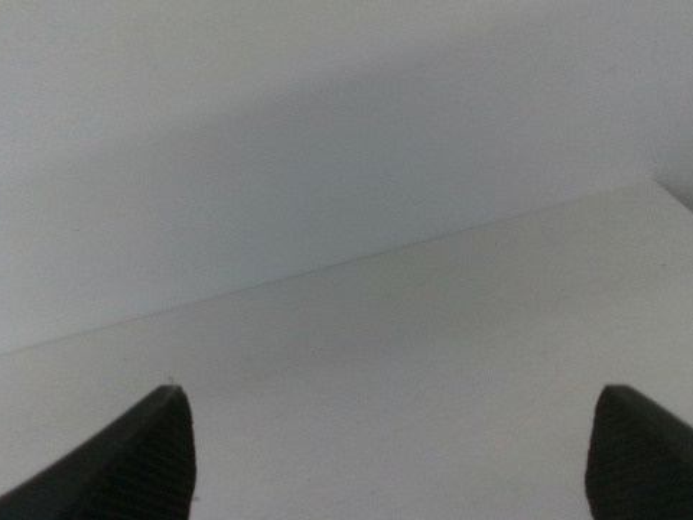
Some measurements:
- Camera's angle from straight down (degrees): 67 deg
